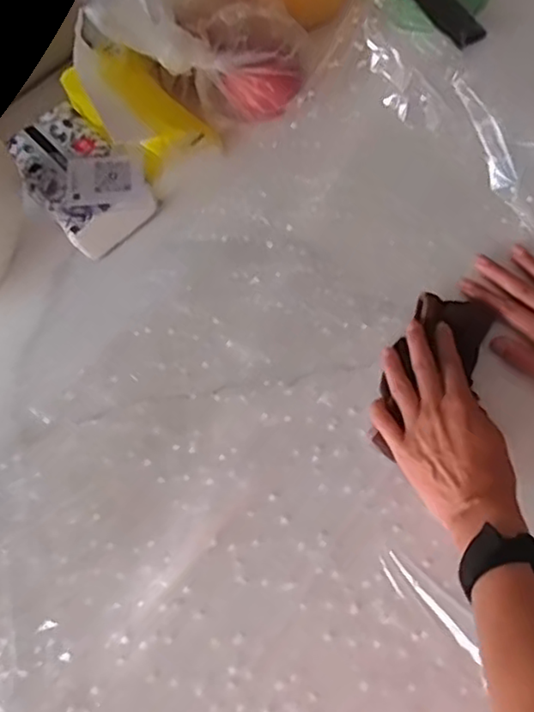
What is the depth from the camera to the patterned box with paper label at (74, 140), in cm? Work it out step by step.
Edges: (30, 125), (130, 236)
Actual span across the line of sight ~ 14.7 cm
Span in the image = sqrt((130 - 30)**2 + (236 - 125)**2) = 149 px
Focal length ~ 660 px
Distance from the camera = focal length * actual span / span in the image = 660 * 14.7 / 149 = 65.1 cm
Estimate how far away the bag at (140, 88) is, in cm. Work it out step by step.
Edges: (79, 15), (209, 144)
Actual span across the line of sight ~ 17.6 cm
Span in the image = sqrt((209 - 79)**2 + (144 - 15)**2) = 183 px
Distance from the camera = focal length * actual span / span in the image = 660 * 17.6 / 183 = 63.5 cm
